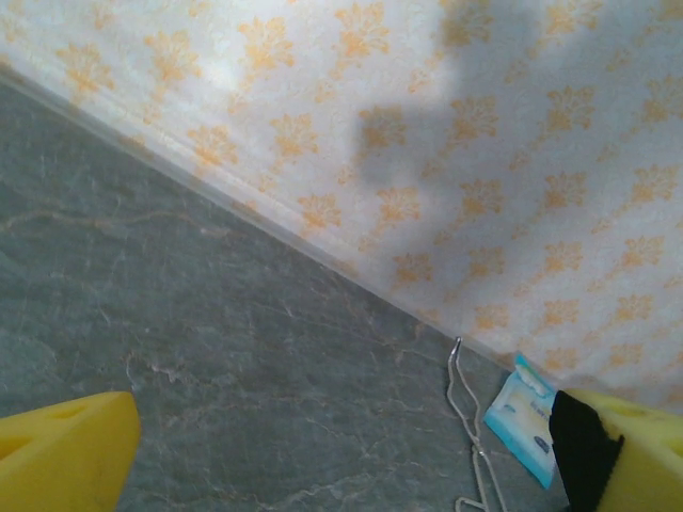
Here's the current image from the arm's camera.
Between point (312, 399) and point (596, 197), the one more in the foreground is point (312, 399).
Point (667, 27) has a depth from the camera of 38 cm.
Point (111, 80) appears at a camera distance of 43 cm.
